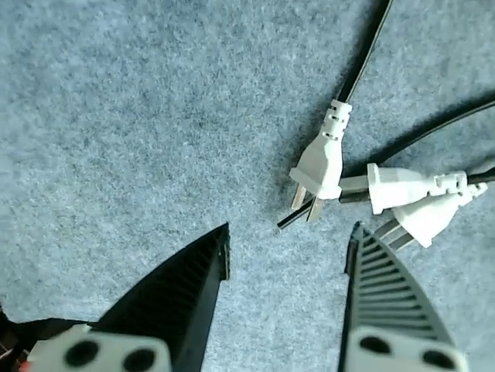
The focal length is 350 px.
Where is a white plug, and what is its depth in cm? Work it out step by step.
Location: (392, 186)
Edges: (369, 189), (465, 189)
Size in pixels = 465 − 369 = 96 px
Real size ≈ 4.0 cm
Depth = focal length × real size / size in pixels = 350 × 4.0 / 96 = 14.6 cm
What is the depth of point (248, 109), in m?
0.152
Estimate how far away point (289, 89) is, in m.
0.147
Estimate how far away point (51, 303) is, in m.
0.227
